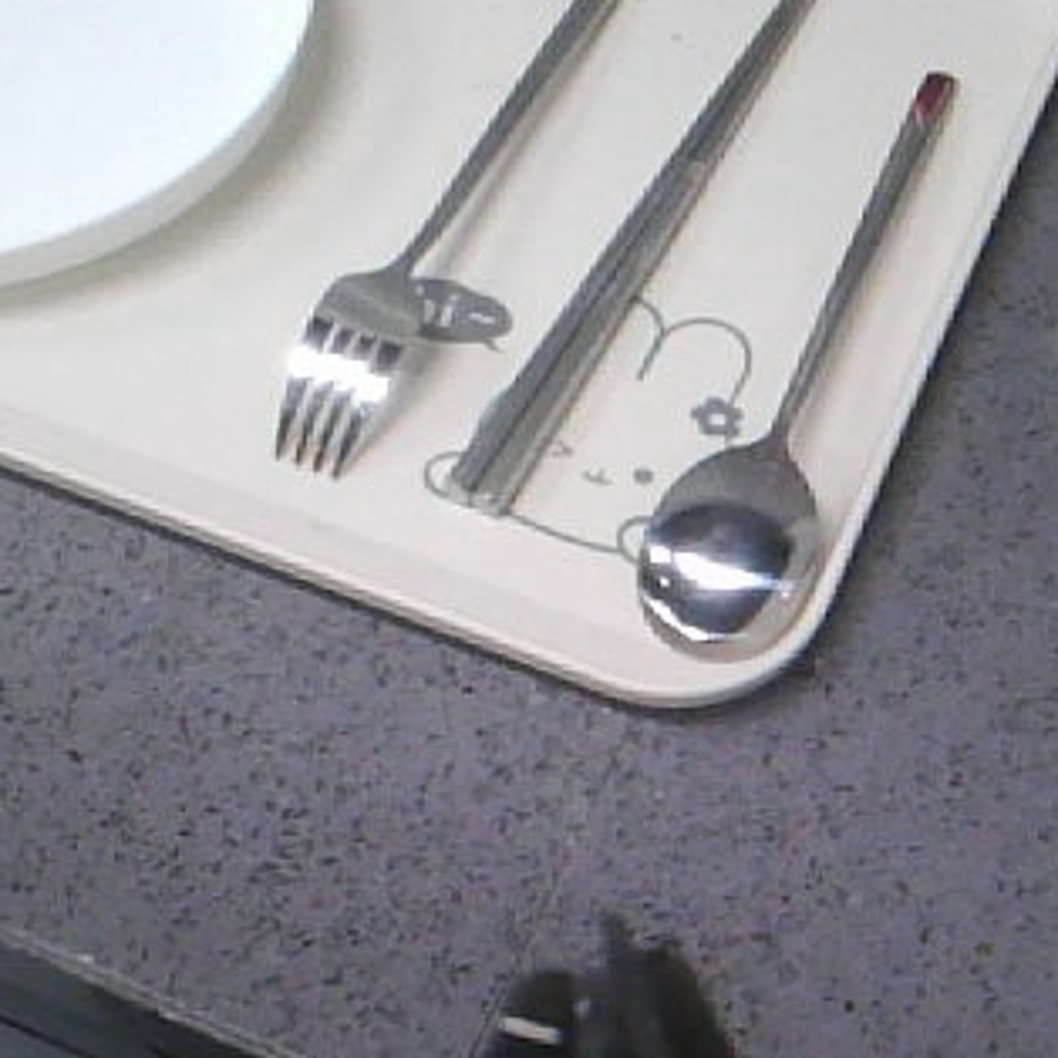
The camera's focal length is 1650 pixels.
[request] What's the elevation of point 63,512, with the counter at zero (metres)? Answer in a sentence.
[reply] Its height is 0.000 meters.
